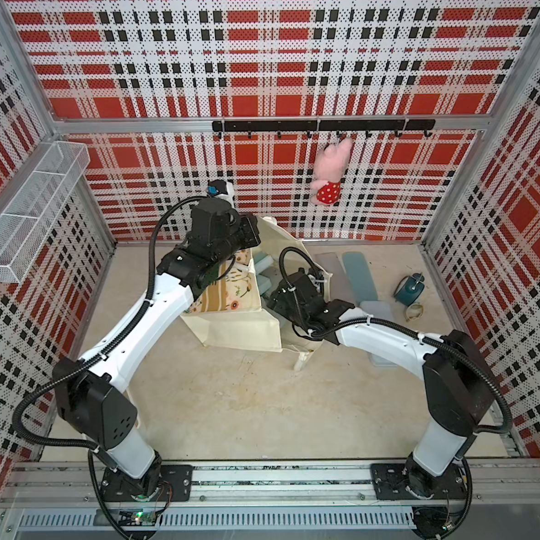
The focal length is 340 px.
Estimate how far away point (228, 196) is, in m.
0.67
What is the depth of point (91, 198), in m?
1.10
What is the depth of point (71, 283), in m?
1.03
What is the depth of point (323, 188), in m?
1.00
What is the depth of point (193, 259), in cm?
57.2
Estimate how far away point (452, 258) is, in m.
1.14
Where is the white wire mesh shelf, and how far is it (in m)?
(7, 255), 0.695 m
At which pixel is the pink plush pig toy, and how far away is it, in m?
(331, 162), 0.936 m
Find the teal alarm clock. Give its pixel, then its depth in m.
(411, 288), 0.995 m
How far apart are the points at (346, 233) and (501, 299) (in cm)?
53.2
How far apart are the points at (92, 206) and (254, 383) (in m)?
0.77
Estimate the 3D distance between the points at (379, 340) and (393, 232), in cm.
80.4
